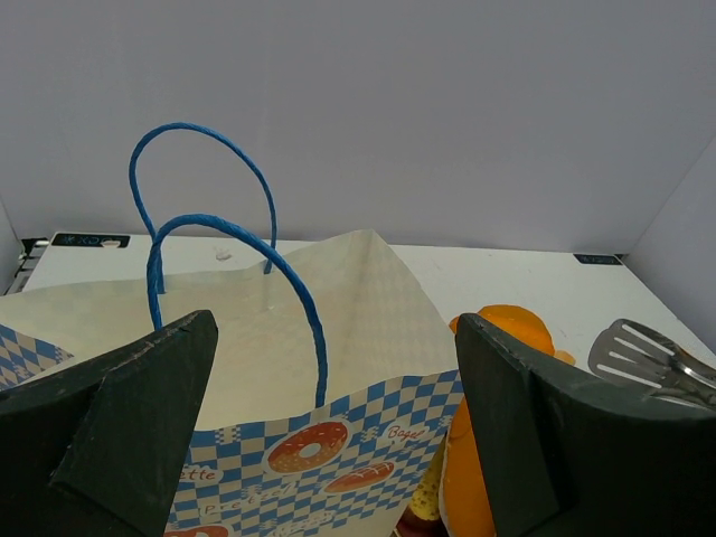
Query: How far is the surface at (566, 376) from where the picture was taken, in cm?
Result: 8.9
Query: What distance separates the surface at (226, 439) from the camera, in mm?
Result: 213
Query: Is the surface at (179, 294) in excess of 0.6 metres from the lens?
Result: no
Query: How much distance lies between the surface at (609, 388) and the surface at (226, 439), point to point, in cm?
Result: 17.9
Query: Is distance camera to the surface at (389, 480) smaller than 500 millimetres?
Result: yes
